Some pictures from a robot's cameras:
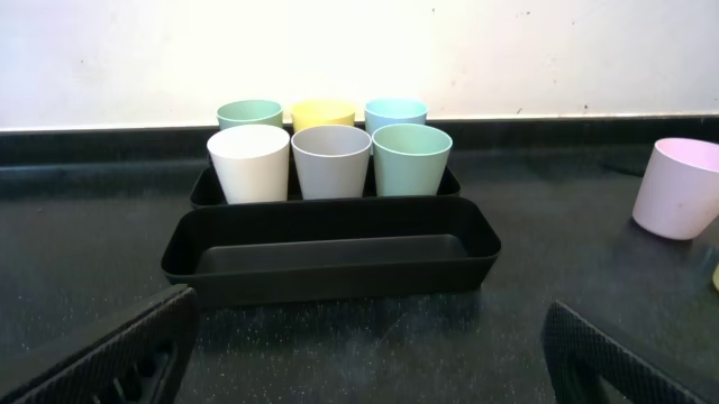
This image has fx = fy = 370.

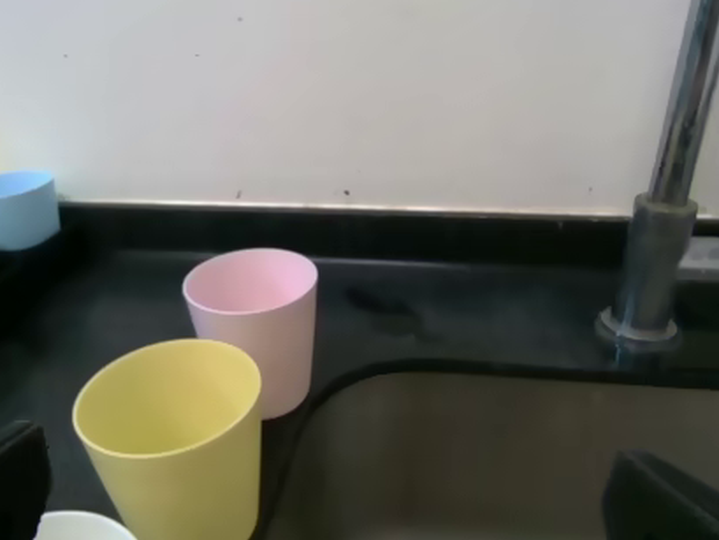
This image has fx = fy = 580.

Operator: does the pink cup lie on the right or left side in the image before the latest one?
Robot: right
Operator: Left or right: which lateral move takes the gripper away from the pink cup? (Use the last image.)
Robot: right
